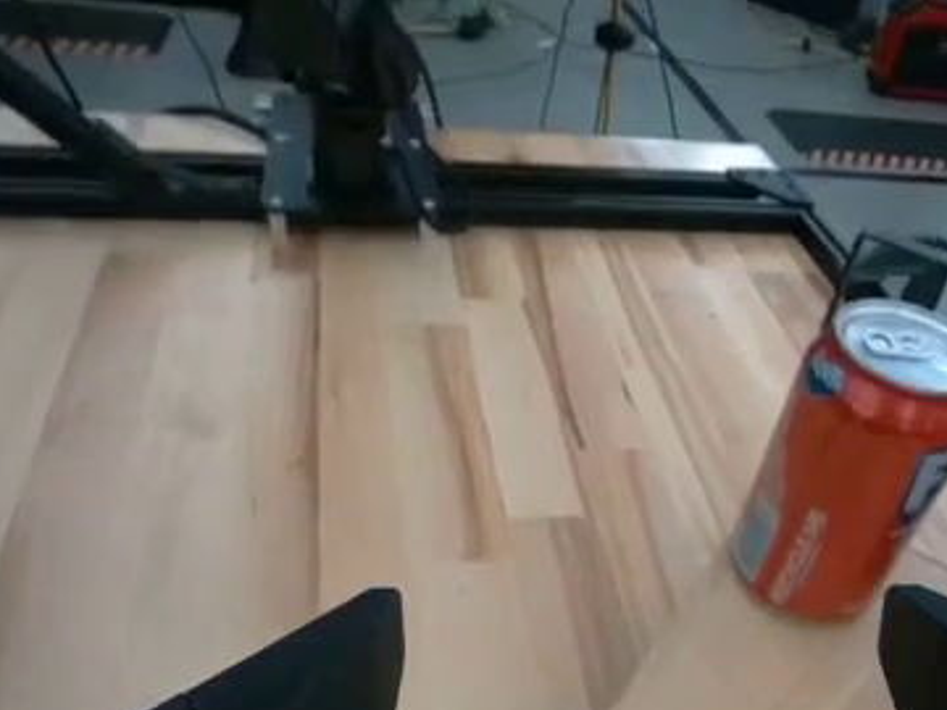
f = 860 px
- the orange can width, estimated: 62mm.
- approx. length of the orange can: 126mm.
